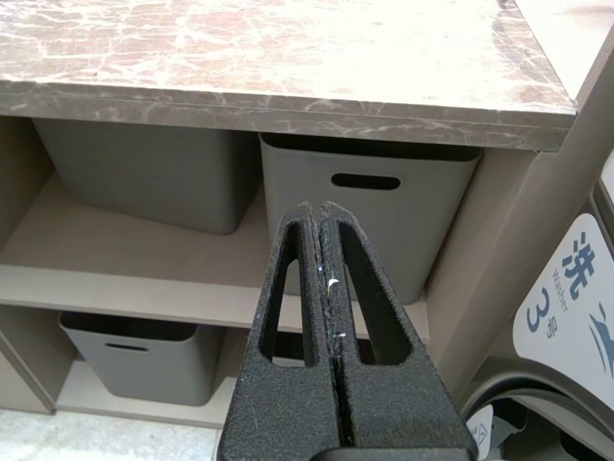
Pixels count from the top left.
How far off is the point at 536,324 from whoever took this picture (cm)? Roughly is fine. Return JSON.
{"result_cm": 41}

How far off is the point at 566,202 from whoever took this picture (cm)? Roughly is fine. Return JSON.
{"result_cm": 46}

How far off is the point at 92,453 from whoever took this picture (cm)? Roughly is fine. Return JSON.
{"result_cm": 102}

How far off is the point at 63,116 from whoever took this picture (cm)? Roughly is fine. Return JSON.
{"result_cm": 43}

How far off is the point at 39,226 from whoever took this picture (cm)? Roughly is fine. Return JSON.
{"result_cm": 86}

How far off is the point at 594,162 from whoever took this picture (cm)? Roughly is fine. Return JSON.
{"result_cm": 42}

